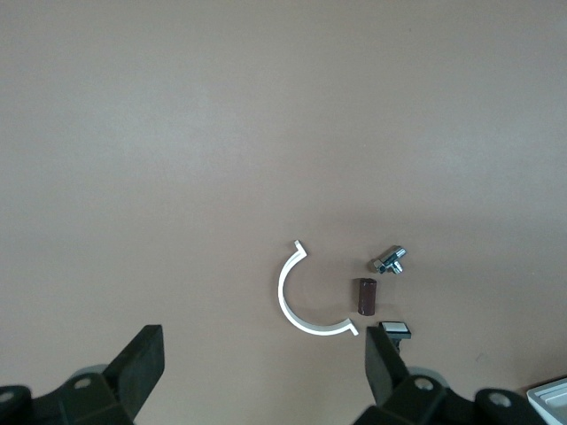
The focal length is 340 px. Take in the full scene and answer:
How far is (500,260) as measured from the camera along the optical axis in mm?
619

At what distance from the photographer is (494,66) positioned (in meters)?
0.576

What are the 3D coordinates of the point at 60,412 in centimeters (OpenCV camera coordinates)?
(-6.4, 5.6, 9.7)

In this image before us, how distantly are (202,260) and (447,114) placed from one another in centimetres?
49.9

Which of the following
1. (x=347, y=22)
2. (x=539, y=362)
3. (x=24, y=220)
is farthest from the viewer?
(x=539, y=362)

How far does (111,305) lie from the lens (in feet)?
2.055

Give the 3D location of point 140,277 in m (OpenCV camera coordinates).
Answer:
(-0.264, 0.111, 0.620)

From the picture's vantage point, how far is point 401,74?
57.7cm

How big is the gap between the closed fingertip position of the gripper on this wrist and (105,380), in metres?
0.072

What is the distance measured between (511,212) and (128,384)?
67.2cm

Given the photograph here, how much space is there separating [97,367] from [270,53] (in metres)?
0.652

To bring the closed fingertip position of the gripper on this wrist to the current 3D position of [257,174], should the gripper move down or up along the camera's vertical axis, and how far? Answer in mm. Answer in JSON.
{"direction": "up", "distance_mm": 134}

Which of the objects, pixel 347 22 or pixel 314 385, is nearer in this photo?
pixel 347 22

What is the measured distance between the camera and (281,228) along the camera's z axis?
0.610 m

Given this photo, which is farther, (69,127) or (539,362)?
(539,362)

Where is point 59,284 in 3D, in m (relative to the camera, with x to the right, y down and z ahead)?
(-0.413, 0.125, 0.621)

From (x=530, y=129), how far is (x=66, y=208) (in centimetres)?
82.5

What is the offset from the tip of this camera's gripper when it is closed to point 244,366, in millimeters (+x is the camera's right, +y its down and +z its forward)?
(-67, 219, 478)

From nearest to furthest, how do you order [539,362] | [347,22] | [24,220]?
1. [347,22]
2. [24,220]
3. [539,362]

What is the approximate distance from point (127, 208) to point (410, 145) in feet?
1.667

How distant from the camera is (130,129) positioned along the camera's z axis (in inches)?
23.09

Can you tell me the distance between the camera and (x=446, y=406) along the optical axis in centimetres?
9.9

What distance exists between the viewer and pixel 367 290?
1.961 ft

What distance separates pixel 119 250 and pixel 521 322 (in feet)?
2.465

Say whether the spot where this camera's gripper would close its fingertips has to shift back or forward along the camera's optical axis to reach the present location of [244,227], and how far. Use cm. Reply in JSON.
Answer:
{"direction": "forward", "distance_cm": 44.5}

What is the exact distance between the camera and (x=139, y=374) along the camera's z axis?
0.127 m
